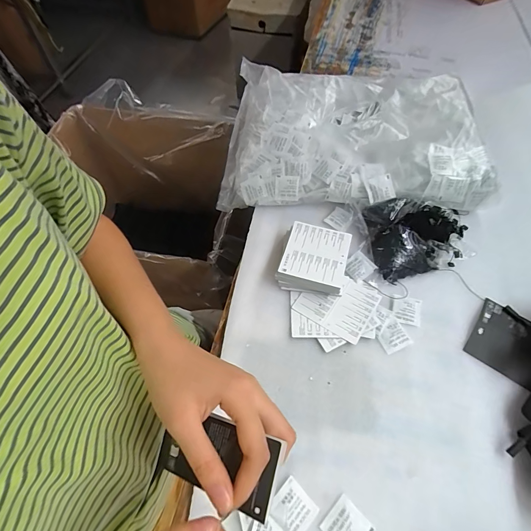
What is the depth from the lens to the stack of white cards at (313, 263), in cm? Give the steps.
Edges: (278, 265), (345, 280)
True size across the view ≈ 10.2 cm
Apparent size = √((345 − 278)² + (280 − 265)²) = 69 px
Focal length ≈ 320 px
Depth = focal length × true size ÷ apparent size = 320 × 10.2 ÷ 69 = 47.3 cm
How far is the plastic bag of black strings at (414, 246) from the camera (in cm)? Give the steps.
Edges: (366, 228), (468, 228)
True size across the view ≈ 15.6 cm
Apparent size = 468 − 366 = 102 px
Depth = focal length × true size ÷ apparent size = 320 × 15.6 ÷ 102 = 48.9 cm
